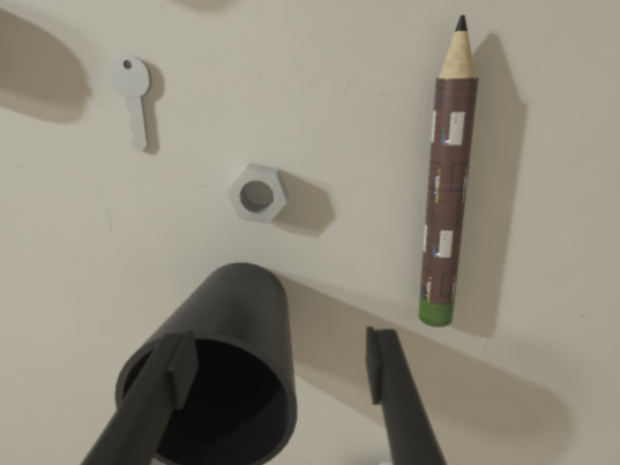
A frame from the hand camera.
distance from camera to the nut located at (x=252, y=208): 0.215 m
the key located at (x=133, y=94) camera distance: 0.201 m
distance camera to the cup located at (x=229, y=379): 0.222 m
